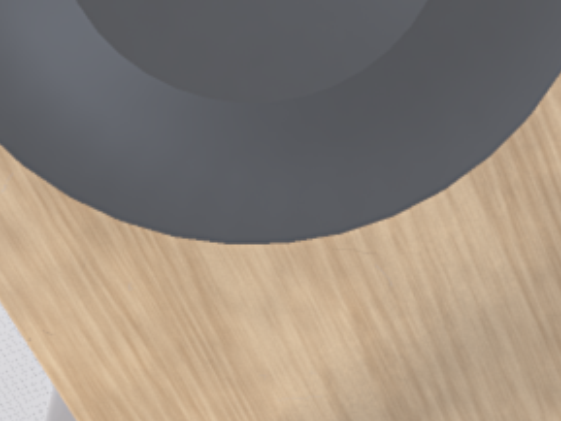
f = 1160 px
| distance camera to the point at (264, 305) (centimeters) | 47.4 |
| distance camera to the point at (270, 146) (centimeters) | 43.0 |
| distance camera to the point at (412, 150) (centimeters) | 42.6 |
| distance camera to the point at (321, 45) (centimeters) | 41.7 |
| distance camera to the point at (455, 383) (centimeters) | 49.5 |
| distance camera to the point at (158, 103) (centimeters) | 42.4 |
